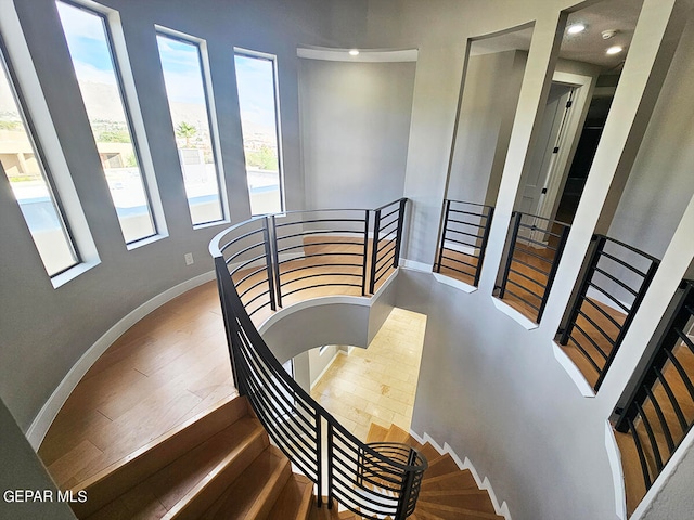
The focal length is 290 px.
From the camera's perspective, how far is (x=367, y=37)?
303 cm

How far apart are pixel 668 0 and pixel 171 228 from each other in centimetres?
377

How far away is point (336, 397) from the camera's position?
5332 mm

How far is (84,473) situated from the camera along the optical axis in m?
1.38

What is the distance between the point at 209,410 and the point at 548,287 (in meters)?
2.58

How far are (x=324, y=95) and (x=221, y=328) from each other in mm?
3352

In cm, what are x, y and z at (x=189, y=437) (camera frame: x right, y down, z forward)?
(-89, 100, 163)

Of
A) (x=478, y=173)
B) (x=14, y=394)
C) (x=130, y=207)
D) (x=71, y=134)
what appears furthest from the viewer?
(x=478, y=173)

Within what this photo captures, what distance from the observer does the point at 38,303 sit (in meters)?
1.71

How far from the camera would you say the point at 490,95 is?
3.48 m

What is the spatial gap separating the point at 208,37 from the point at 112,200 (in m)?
1.74

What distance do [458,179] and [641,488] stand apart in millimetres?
3373

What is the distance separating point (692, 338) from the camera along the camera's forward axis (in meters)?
2.38

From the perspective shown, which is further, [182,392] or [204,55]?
[204,55]

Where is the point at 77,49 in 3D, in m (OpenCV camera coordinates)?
(-1.90, -1.49, 2.04)

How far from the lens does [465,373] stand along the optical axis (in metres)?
3.31

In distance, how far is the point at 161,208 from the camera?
271cm

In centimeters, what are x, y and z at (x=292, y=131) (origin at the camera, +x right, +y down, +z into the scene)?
(-64, -151, 342)

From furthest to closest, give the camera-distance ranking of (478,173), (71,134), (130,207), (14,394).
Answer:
(478,173)
(130,207)
(71,134)
(14,394)

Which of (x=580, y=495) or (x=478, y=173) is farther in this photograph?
(x=478, y=173)

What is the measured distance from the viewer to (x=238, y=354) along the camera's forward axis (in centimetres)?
174

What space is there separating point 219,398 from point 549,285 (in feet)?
8.35

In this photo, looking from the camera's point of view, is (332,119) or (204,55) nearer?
(204,55)
